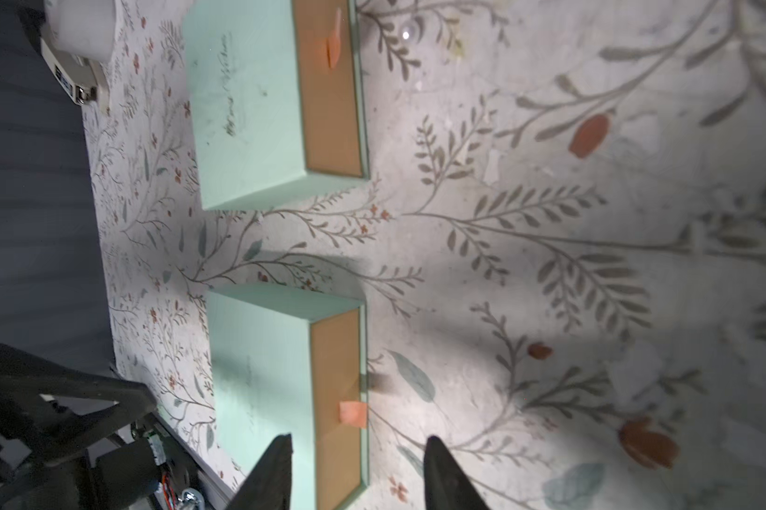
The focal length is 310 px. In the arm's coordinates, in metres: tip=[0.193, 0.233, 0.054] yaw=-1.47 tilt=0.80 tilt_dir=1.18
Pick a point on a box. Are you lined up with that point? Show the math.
Box: pixel (275, 78)
Where the gripper would land if lowered vertically: (436, 397)
Gap right in the picture ≈ -0.048 m
Gap up in the picture ≈ 0.115 m
Picture right, in the arm's axes = (cos(yaw), sin(yaw)) = (cos(-1.47), sin(-1.47)) = (0.101, -0.995)
Picture up, in the arm's axes = (-sin(yaw), cos(yaw)) = (0.995, 0.101)
Move = gap right × picture right + gap up × picture up = -0.048 × (0.101, -0.995) + 0.115 × (0.995, 0.101) = (0.110, 0.059) m
New position = tip + move = (0.193, 0.233) + (0.110, 0.059) = (0.303, 0.292) m
Length of the move = √(0.110² + 0.059²) = 0.125 m
Lined up (within 0.02 m)? 0.125 ≥ 0.02, so no
